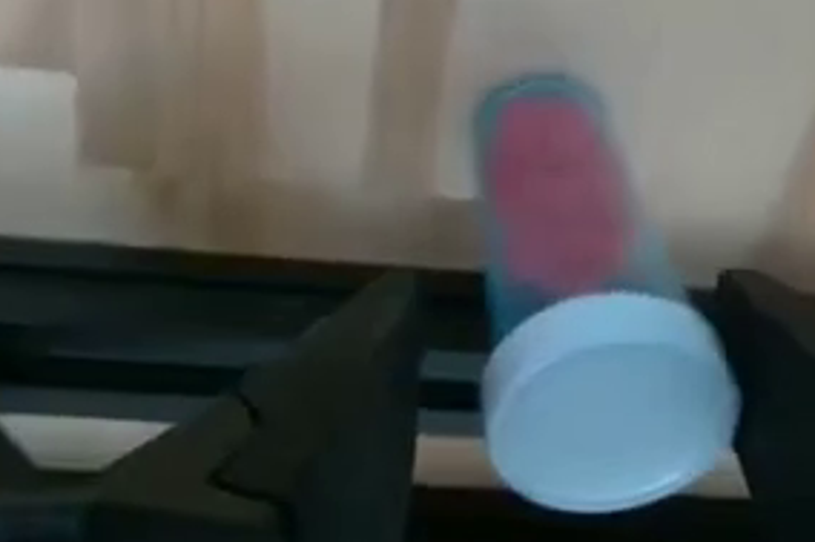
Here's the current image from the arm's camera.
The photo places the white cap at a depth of 9 cm.
